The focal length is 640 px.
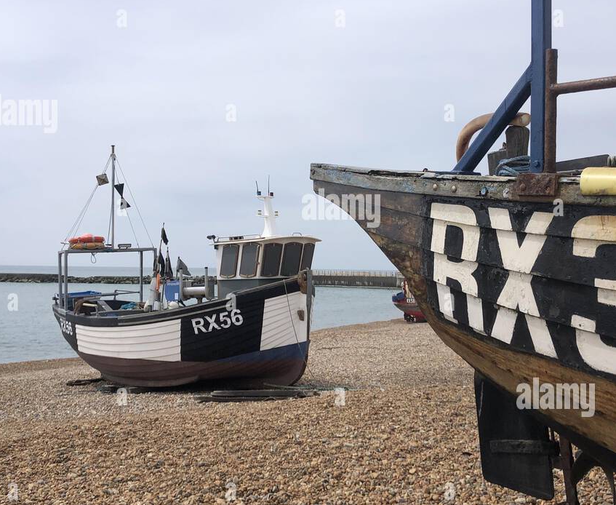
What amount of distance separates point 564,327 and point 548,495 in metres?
1.46

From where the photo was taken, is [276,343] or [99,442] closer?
[99,442]

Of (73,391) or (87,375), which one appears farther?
(87,375)

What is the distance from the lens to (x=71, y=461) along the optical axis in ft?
23.3

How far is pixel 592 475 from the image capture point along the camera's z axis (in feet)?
18.2

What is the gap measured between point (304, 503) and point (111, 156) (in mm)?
13530

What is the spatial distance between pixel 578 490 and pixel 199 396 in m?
8.97

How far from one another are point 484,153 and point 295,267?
10.3m

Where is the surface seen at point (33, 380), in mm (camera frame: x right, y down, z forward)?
(-8442, 3959, 20342)

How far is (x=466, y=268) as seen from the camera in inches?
132

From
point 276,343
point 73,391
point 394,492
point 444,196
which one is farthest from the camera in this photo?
point 73,391

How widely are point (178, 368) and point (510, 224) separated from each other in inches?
449

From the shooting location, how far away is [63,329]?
1859 cm

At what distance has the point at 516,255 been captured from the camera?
3.02 metres

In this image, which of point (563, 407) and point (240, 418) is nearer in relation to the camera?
point (563, 407)

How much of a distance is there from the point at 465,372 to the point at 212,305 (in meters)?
6.21

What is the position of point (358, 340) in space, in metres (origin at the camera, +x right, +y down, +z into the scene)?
(2.21, 3.87, 28.06)

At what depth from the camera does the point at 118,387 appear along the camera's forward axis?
15961 millimetres

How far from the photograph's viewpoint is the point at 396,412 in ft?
28.1

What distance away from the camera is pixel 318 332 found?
35809 mm

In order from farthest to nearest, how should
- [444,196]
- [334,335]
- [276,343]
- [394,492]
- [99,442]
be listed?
[334,335], [276,343], [99,442], [394,492], [444,196]

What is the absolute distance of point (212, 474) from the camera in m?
6.19

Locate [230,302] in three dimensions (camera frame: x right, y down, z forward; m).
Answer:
(-1.49, 0.97, 12.57)
